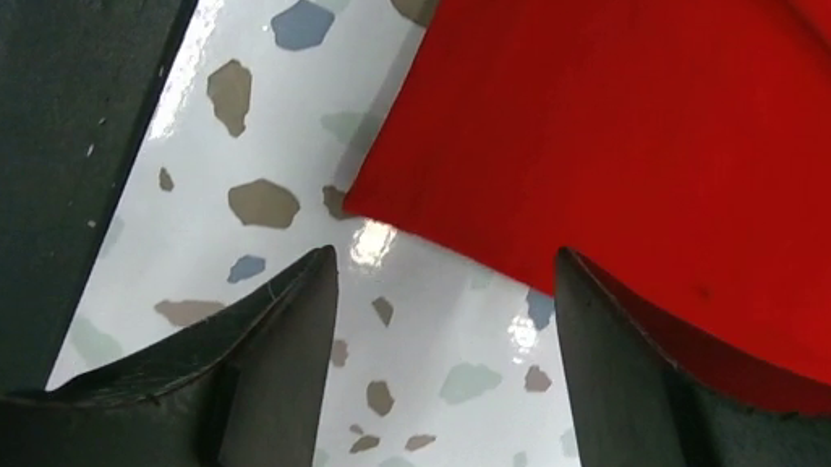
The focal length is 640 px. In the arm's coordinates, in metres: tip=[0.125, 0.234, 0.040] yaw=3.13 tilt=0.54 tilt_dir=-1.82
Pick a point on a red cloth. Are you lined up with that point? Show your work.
Red cloth: pixel (632, 96)
Where the gripper would land: (427, 210)
Gap right in the image ≈ 0.057 m
Gap up in the image ≈ 0.032 m
Image right, in the arm's axes = (cos(yaw), sin(yaw)) = (cos(3.13), sin(3.13)) = (-1.000, 0.012)
Image up, in the arm's axes = (-sin(yaw), cos(yaw)) = (-0.012, -1.000)
Move = gap right × image right + gap up × image up = 0.057 × (-1.000, 0.012) + 0.032 × (-0.012, -1.000) = (-0.057, -0.031) m
Target = tip + move = (0.125, 0.234) + (-0.057, -0.031) = (0.068, 0.203) m
Distance to move = √((-0.057)² + (-0.031)²) = 0.065 m
Lined up (within 0.02 m)? 0.065 ≥ 0.02, so no
